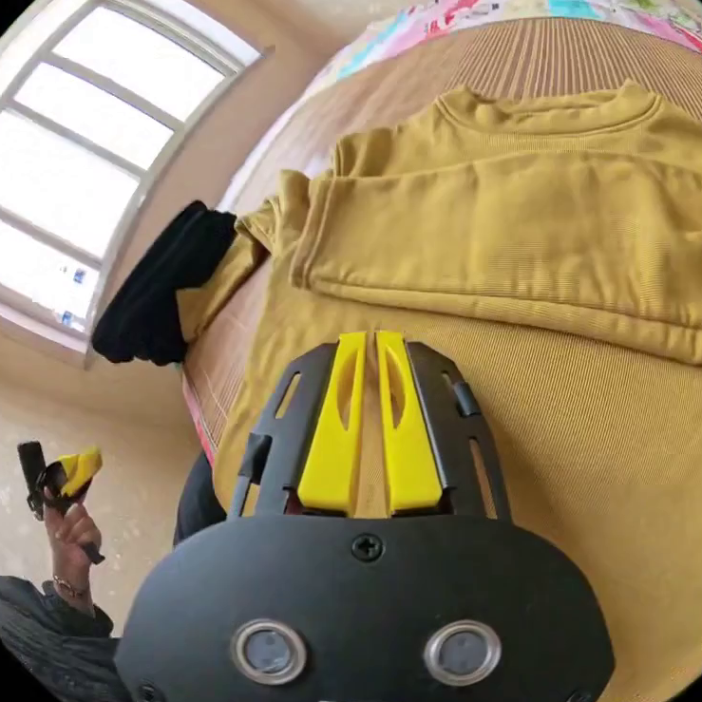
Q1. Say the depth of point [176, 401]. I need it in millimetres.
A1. Approximately 1233 millimetres.

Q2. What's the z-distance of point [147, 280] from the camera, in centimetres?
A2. Approximately 39.1 centimetres.

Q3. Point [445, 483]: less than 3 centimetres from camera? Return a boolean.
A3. False

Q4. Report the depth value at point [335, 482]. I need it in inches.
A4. Approximately 2.5 inches.

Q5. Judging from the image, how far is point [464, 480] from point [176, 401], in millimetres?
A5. Approximately 1525 millimetres.

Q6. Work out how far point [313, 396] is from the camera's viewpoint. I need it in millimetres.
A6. Approximately 87 millimetres.

